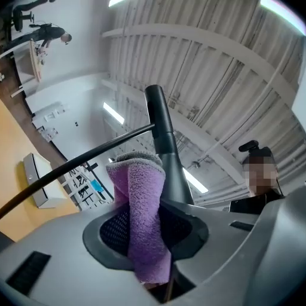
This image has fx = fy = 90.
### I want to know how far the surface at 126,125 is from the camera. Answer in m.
3.404 m

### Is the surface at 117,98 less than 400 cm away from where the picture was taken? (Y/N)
Y

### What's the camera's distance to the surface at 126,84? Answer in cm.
227.2 cm

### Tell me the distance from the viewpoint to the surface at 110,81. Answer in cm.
228.7 cm

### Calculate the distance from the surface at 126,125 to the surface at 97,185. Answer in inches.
96.9 in

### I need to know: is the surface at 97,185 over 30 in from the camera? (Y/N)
Y

